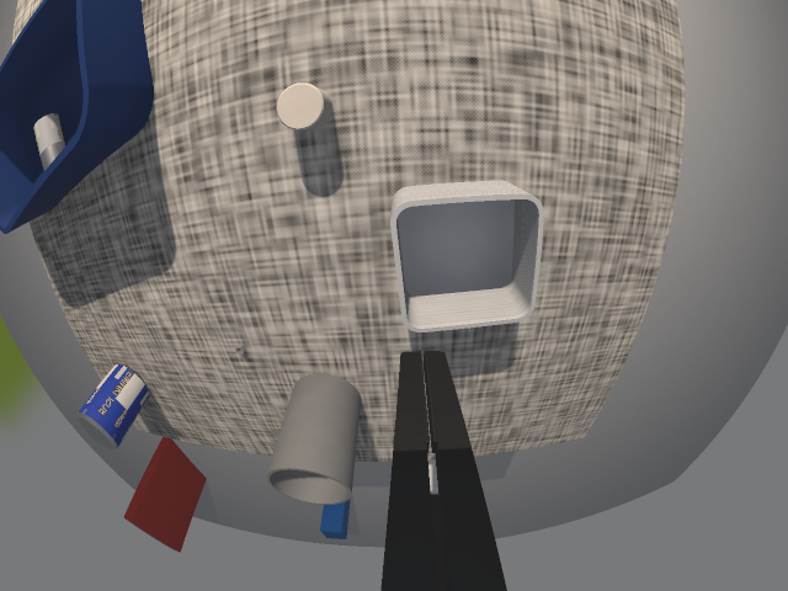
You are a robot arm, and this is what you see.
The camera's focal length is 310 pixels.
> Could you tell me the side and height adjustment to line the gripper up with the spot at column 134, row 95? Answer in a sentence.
The lateral and vertical move bringing the gripper in line with the spot at column 134, row 95 is 21.4cm to the left and 13.6cm up.
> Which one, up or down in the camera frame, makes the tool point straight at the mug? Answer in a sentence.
To aim directly at the mug, the end effector must shift, in its own camera frame, down.
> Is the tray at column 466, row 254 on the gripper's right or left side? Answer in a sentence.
Relative to my fingers, the tray at column 466, row 254 is on my right.
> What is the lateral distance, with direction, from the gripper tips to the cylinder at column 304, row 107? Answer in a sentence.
The horizontal offset in the image from the tool tip to the cylinder at column 304, row 107 is 6.6cm to the left.
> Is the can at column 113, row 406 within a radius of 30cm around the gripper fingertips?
no
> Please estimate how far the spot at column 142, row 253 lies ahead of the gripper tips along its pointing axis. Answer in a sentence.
The along-axis distance from the fingertips to the spot at column 142, row 253 works out to 14.4cm.
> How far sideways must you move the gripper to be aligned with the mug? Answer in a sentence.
Seen from the wrist camera, the mug is offset from the fingertips by 7.5cm to the left.
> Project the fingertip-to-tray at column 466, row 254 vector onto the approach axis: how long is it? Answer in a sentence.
The tray at column 466, row 254 lies ahead of the gripper tips, along the gripper axis, by 13.9cm.
